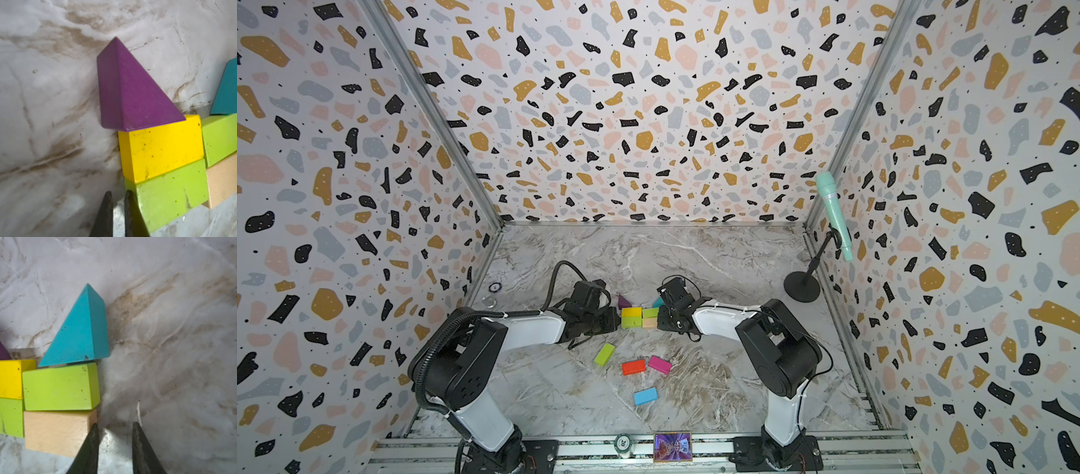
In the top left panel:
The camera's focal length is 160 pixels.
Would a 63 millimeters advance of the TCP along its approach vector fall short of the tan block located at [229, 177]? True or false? false
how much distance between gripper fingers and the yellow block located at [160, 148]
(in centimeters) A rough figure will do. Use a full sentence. The straight-line distance between the gripper tips and the yellow block located at [160, 148] is 4 centimeters.
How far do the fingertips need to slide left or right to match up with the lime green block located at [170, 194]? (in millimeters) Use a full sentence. The TCP must translate sideways to align with the lime green block located at [170, 194], by 33 millimeters to the right.
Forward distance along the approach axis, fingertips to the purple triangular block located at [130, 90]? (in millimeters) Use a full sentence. The remaining forward travel before the fingers are even with the purple triangular block located at [130, 90] is 6 millimeters.
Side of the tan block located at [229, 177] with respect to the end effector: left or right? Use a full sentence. To grasp the tan block located at [229, 177], the jaws have to slide right.
